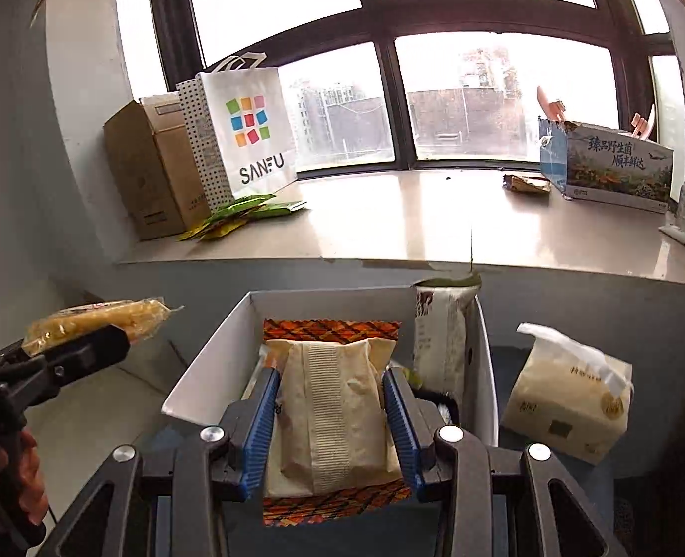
### Of the spot at <120, 290> and the spot at <357, 293>, is the latter farther from the camera? Answer in JSON.
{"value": false}

### Of the cream paper-look snack packet near <334, 411> and the white paper shopping bag near <249, 128>, is the latter farther from the camera? Answer in JSON.
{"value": true}

### Of the spot at <324, 239> and the spot at <432, 397>, is the latter farther from the camera? Answer in JSON.
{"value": false}

